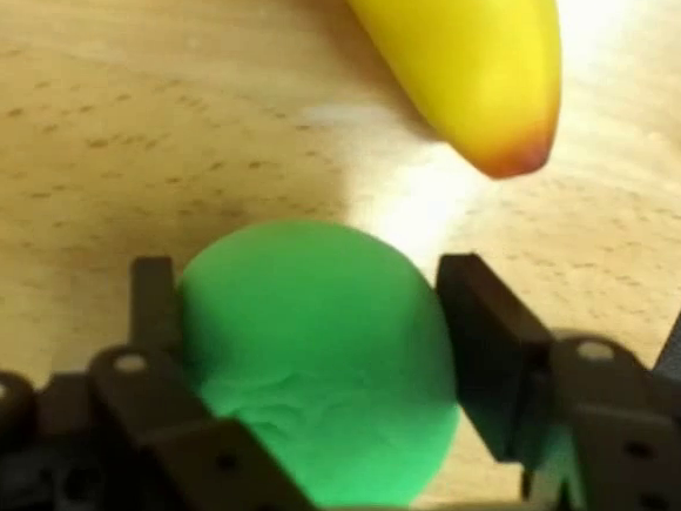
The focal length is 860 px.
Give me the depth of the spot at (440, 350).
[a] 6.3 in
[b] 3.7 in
a
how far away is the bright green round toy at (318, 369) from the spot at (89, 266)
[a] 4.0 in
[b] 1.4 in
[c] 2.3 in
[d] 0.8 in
c
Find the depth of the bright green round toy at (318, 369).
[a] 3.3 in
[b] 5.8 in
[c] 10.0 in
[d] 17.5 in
b
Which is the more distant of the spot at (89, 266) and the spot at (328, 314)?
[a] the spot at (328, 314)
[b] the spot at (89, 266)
b
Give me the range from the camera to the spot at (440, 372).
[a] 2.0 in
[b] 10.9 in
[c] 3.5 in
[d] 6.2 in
d
